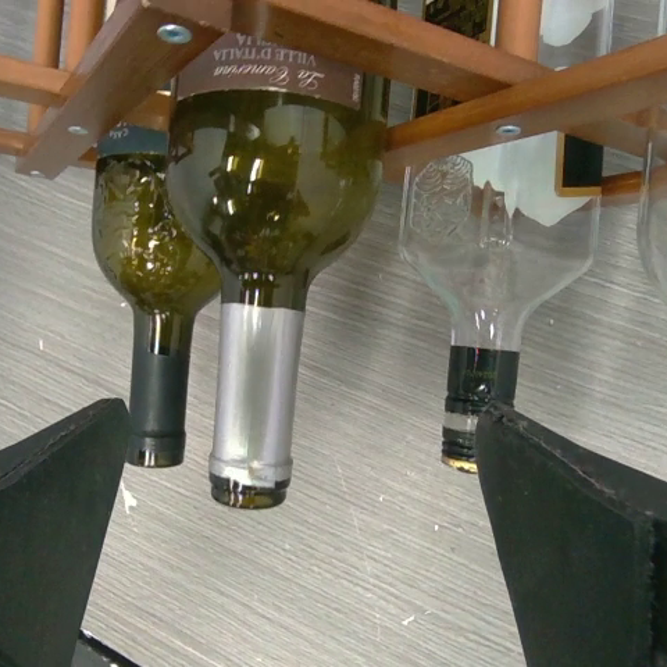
Question: relative to the wine rack @ (595, 100), is the wine bottle @ (153, 263) down or up in the photo
Answer: down

Question: The wine rack @ (595, 100) stays put; to reach it, must the wine bottle @ (153, 263) move farther from the camera or closer to it?
Answer: closer

Question: In the picture, is the wine rack @ (595, 100) further left or further right than the wine bottle @ (153, 263)?
Answer: right

